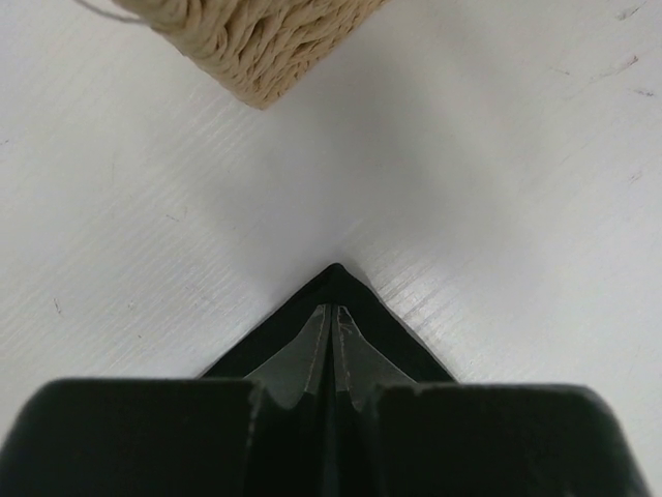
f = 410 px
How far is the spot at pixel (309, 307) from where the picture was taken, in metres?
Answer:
Approximately 0.159 metres.
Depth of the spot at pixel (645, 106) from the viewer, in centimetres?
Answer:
Depth: 14.4 centimetres.
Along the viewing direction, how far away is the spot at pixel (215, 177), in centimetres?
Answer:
Estimated at 14.7 centimetres.
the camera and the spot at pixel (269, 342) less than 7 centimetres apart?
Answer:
No
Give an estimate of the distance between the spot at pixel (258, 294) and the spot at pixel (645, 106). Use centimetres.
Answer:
I get 15.8 centimetres.
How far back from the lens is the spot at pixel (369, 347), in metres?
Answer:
About 0.094 metres from the camera.
